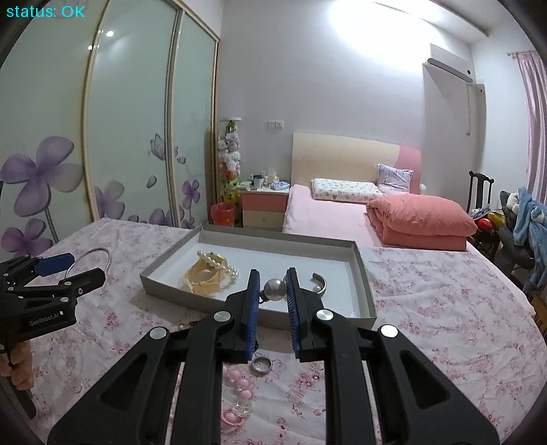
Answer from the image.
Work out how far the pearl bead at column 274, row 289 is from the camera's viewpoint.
About 4.6 inches

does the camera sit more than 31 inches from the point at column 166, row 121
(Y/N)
Y

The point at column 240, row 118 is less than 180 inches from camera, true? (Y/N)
Y

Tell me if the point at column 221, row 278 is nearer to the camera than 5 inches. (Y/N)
N

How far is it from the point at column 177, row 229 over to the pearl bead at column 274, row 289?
About 18.0 inches

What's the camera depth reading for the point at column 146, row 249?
About 15.7 inches

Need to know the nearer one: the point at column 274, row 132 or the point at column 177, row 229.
The point at column 177, row 229

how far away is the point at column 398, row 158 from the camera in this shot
About 76.6 inches

